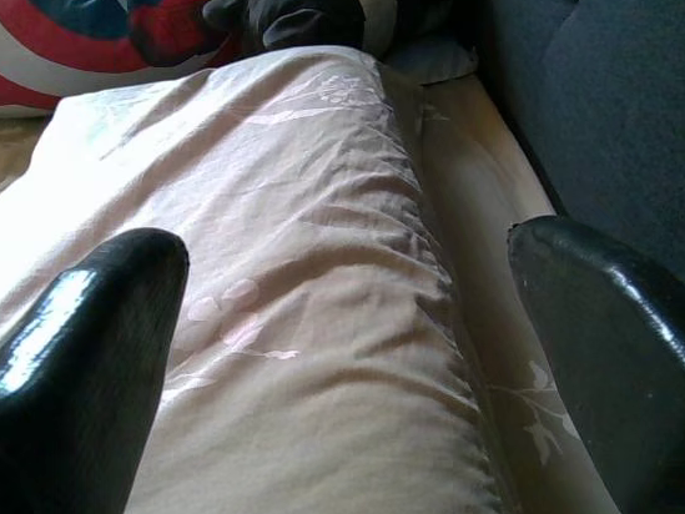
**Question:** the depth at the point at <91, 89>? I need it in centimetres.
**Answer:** 65.0 centimetres

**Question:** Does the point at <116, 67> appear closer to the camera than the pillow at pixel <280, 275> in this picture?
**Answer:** No

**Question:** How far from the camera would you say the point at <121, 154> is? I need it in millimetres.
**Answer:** 437 millimetres

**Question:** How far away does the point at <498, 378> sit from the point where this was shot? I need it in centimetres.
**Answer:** 35.3 centimetres

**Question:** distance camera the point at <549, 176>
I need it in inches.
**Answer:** 18.6 inches

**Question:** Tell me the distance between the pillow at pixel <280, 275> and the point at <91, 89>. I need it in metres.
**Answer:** 0.529 metres

